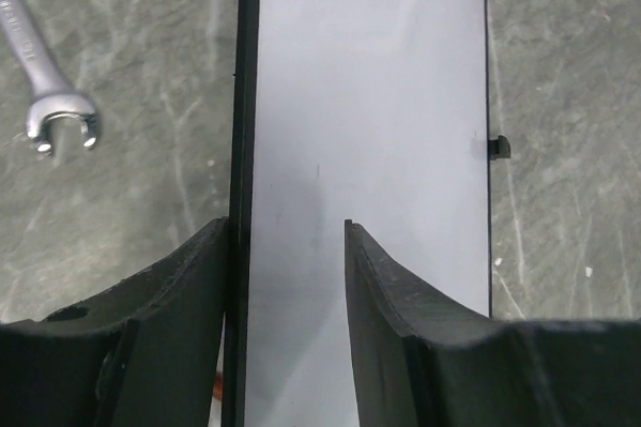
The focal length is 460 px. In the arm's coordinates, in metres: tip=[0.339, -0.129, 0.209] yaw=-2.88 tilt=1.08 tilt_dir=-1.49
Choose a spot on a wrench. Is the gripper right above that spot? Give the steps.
Wrench: pixel (58, 102)
Spot straight below the gripper: (283, 232)
Offset right in the image ≈ -0.109 m
Offset up in the image ≈ 0.091 m
Image right, in the arm's axes = (cos(yaw), sin(yaw)) = (cos(-2.88), sin(-2.88)) = (-0.966, -0.259)
Image up, in the arm's axes = (-sin(yaw), cos(yaw)) = (0.259, -0.966)
Move = offset right * image right + offset up * image up = -0.109 * (-0.966, -0.259) + 0.091 * (0.259, -0.966) = (0.129, -0.060) m
Target = tip + move = (0.339, -0.129) + (0.129, -0.060) = (0.468, -0.189) m
Distance to move = sqrt(0.129^2 + (-0.060)^2) = 0.142 m
Lined up (within 0.02 m)? 0.142 >= 0.02, so no
